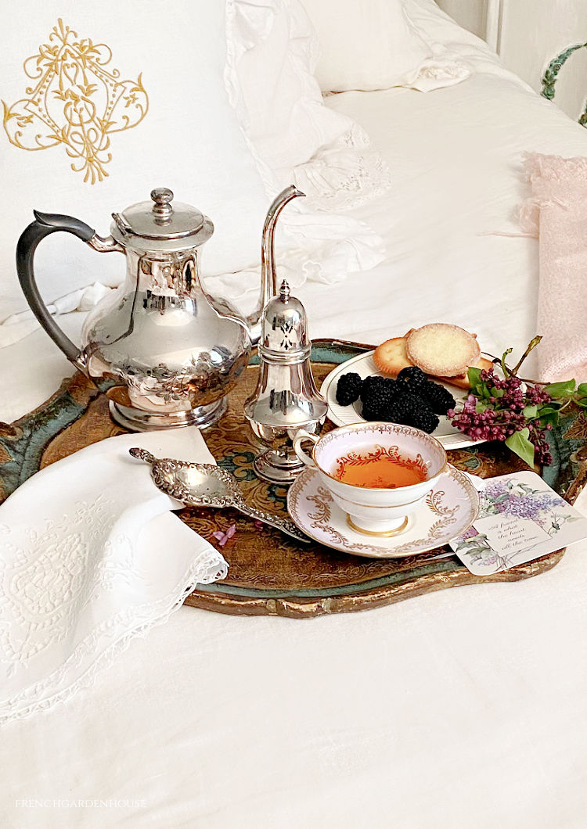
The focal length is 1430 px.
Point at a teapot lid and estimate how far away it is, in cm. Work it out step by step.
Position in the image: (161, 224)
Endpoints: (113, 223), (213, 225)
Size in the image = √((213 - 113)² + (225 - 223)²) = 100 px
Physical size ≈ 8.1 cm
Depth = focal length · physical size / size in the image = 1430 · 8.1 / 100 = 115.8 cm
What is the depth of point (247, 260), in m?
1.54
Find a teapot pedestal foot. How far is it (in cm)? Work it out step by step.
Position in the image: (166, 418)
Endpoints: (112, 418), (223, 414)
Size in the image = √((223 - 112)² + (418 - 414)²) = 111 px
Physical size ≈ 9.6 cm
Depth = focal length · physical size / size in the image = 1430 · 9.6 / 111 = 123.7 cm
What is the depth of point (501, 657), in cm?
100.1
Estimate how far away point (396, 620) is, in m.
1.03
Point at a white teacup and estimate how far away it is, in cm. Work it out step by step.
Position in the image: (366, 498)
Endpoints: (293, 448), (431, 486)
Size in the image = √((431 - 293)² + (486 - 448)²) = 143 px
Physical size ≈ 10.9 cm
Depth = focal length · physical size / size in the image = 1430 · 10.9 / 143 = 109.0 cm
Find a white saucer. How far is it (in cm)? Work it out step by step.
Position in the image: (415, 536)
Endpoints: (293, 517), (475, 517)
Size in the image = 475 - 293 = 182 px
Physical size ≈ 14.0 cm
Depth = focal length · physical size / size in the image = 1430 · 14.0 / 182 = 110.0 cm
